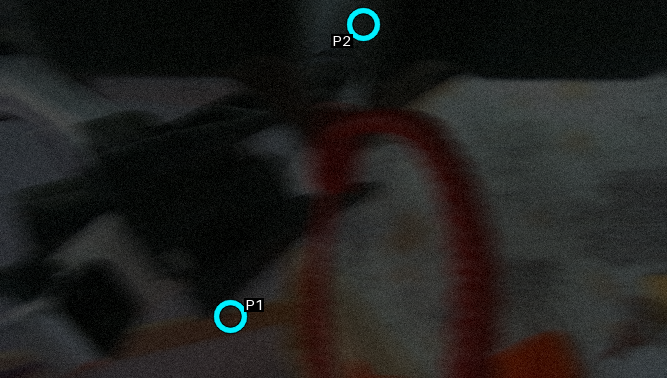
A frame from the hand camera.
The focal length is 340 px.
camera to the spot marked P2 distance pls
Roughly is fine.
46 cm
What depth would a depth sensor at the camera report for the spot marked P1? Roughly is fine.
59 cm
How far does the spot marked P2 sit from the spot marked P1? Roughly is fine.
52 cm
